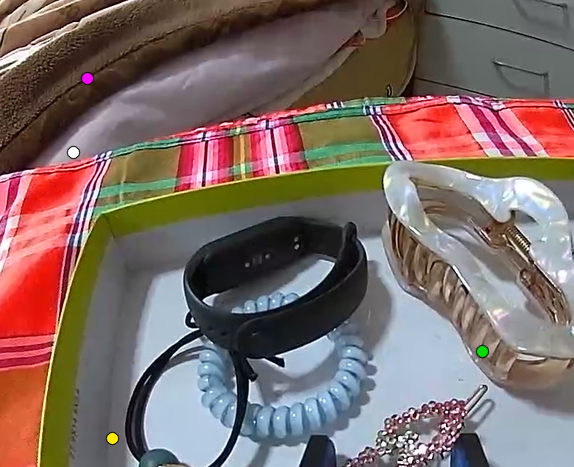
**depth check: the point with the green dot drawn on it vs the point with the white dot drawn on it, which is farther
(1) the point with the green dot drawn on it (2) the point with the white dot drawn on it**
(2) the point with the white dot drawn on it

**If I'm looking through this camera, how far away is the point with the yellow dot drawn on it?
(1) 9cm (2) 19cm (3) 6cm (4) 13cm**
(4) 13cm

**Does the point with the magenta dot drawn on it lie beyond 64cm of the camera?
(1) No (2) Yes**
(1) No

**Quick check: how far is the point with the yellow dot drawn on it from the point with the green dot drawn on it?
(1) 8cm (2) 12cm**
(2) 12cm

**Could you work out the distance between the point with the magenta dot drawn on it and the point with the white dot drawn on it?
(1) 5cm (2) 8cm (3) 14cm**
(2) 8cm

